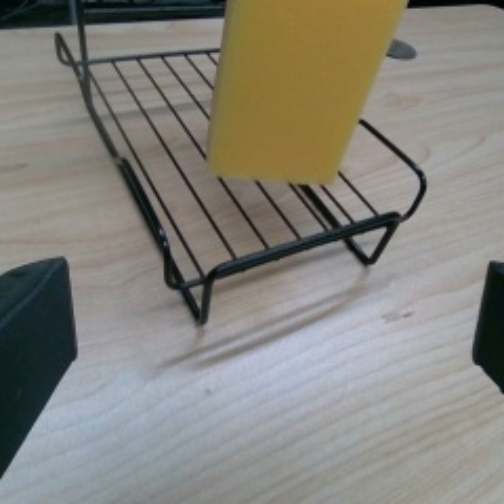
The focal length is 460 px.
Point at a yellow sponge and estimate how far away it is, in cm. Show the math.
Location: (305, 47)
Endpoints: (216, 81), (369, 92)
Span in pixels = sqrt((369 - 216)^2 + (92 - 81)^2) = 153 px
Physical span ≈ 7.0 cm
Depth = focal length * physical span / span in pixels = 460 * 7.0 / 153 = 21.0 cm
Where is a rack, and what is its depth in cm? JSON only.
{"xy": [227, 225], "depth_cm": 26.8}
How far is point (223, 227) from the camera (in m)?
0.266
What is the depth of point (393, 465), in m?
0.193
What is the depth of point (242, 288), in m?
0.240
